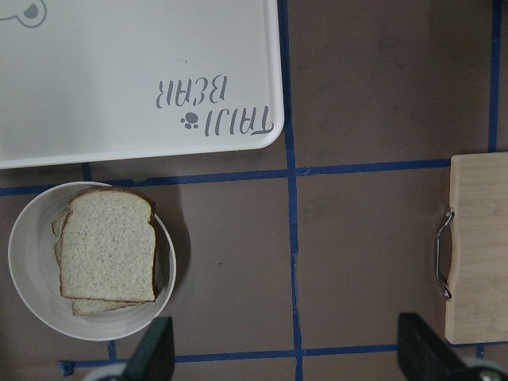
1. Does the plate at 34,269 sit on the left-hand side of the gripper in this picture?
yes
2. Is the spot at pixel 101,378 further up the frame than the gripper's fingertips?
No.
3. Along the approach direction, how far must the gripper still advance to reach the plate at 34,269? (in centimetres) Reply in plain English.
Ignoring sideways offset, the plate at 34,269 is ahead of the fingertips along the tool axis by 28.5 centimeters.
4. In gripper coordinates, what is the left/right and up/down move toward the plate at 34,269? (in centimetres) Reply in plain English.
Aligning the claw with the plate at 34,269 in gripper coordinates takes 28.4 centimeters to the left and 7.1 centimeters down.
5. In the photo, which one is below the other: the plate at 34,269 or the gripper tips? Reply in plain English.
The gripper tips appear below the plate at 34,269 in the photo.
